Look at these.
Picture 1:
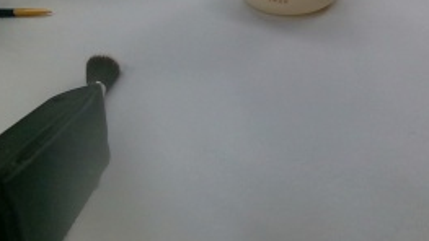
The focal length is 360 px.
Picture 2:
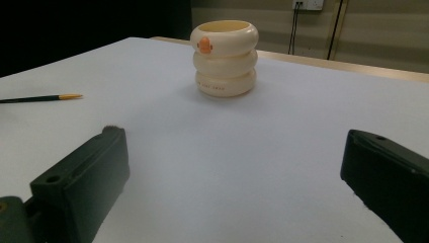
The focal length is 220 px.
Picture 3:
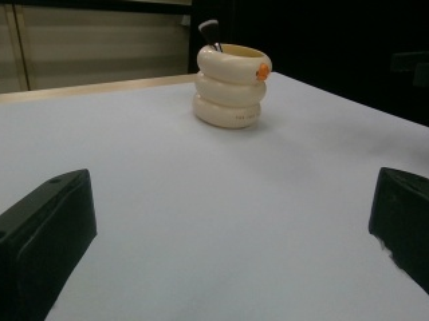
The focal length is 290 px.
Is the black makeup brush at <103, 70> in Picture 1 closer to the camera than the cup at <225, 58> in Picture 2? yes
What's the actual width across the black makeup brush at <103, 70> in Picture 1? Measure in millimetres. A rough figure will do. 23mm
